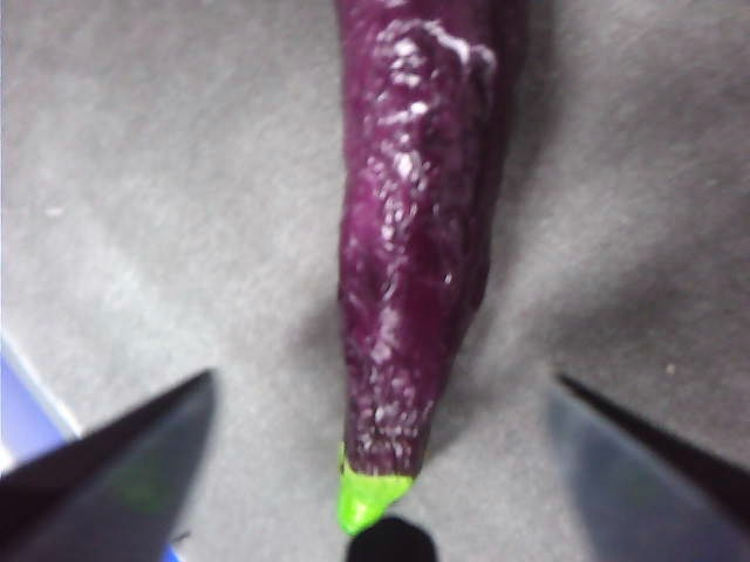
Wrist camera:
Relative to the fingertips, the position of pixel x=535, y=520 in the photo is lower.
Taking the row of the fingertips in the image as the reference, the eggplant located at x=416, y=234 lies above it.
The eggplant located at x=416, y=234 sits 43 millimeters from the gripper's fingertips.
